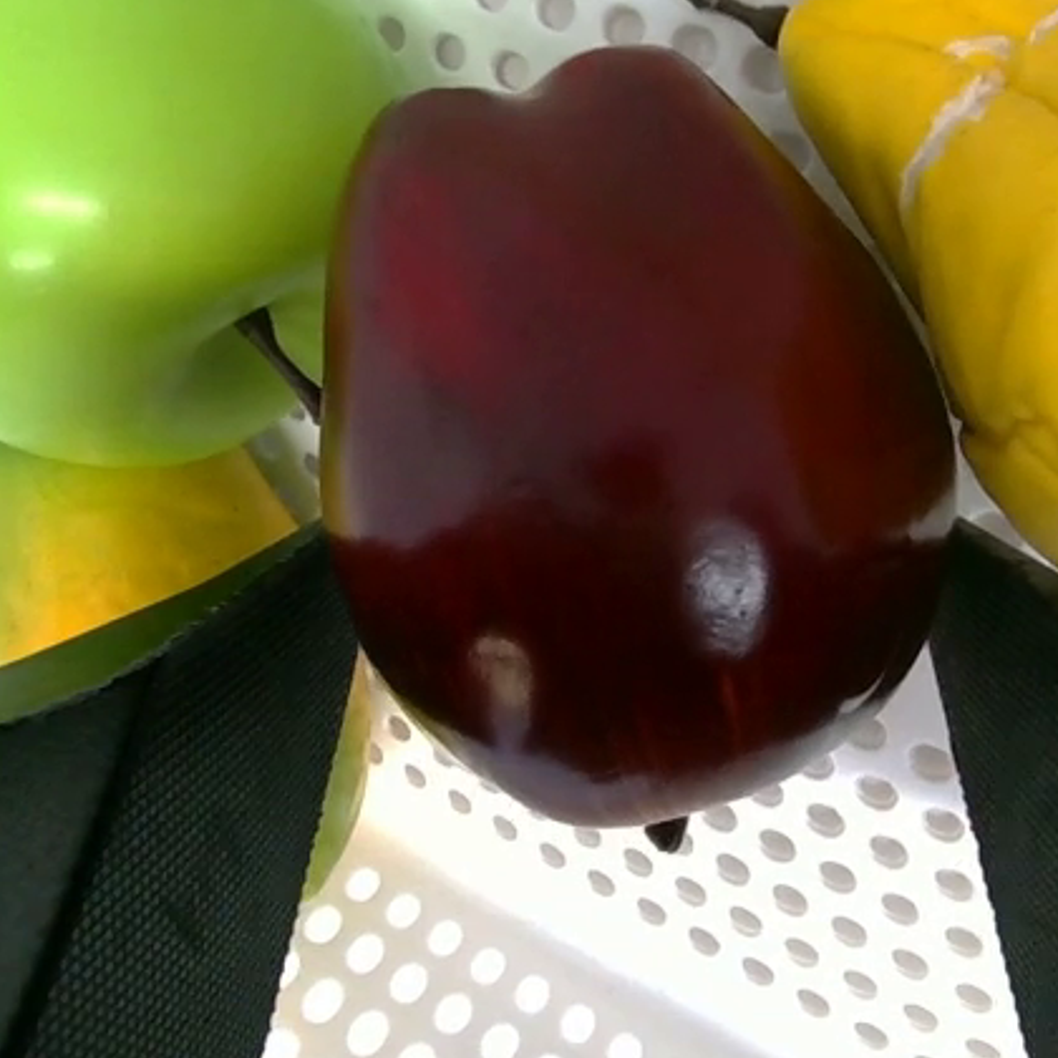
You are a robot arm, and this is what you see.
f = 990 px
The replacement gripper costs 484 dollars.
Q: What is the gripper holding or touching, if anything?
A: It is holding a shiny dark red apple.
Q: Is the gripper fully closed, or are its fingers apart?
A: Open, fingers apart
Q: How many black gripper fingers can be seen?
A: Two
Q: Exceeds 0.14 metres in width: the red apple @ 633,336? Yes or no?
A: No.
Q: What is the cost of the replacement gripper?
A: 484 dollars
